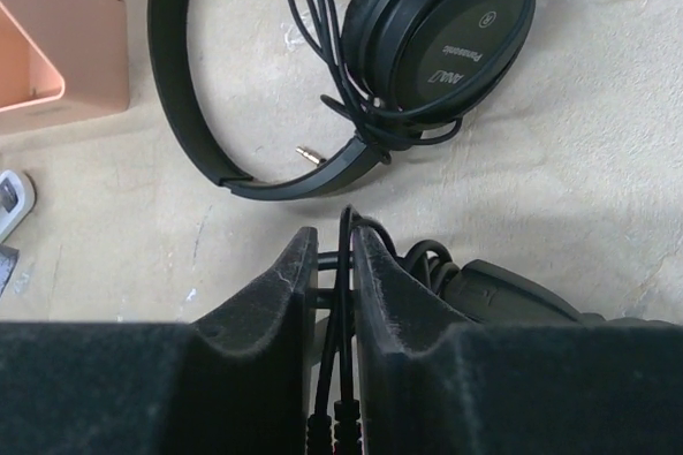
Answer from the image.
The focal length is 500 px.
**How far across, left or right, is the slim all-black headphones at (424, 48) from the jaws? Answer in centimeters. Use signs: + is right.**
2.9

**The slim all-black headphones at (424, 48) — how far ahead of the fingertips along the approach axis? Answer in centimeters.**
5.8

